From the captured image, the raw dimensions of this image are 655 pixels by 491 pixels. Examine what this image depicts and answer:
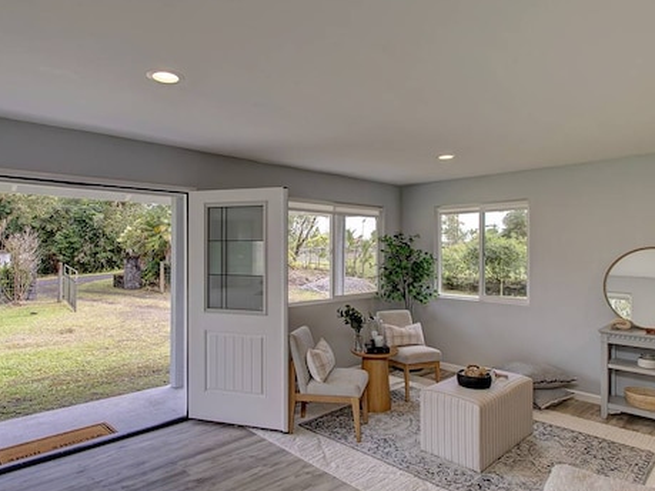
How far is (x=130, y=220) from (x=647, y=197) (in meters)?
9.26

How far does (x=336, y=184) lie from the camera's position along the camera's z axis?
5359 mm

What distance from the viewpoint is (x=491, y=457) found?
10.3 feet

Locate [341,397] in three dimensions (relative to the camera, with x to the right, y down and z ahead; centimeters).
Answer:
(11, 126, 358)

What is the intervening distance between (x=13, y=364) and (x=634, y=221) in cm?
751

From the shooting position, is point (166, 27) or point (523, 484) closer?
point (166, 27)

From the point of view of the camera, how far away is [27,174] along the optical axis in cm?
301

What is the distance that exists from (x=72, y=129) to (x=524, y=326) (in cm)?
491

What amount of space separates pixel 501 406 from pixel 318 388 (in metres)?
1.42

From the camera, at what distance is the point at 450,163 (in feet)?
15.0

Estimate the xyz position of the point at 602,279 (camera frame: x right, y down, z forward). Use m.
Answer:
(2.80, 0.34, 4.49)

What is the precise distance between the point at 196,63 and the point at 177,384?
3.71m

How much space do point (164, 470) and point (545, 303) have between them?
163 inches

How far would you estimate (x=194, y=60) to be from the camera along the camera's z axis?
2.07 metres

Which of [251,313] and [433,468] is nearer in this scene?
[433,468]

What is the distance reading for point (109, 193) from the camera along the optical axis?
13.5 ft

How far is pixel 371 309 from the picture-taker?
5.78 meters

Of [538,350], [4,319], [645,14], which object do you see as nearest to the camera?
[645,14]

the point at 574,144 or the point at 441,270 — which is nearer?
the point at 574,144

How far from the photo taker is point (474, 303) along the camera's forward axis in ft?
18.0

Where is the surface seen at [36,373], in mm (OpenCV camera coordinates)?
(-3721, 1628, 5378)

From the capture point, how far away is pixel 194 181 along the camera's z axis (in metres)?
3.98

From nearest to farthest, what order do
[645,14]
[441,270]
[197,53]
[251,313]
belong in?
1. [645,14]
2. [197,53]
3. [251,313]
4. [441,270]
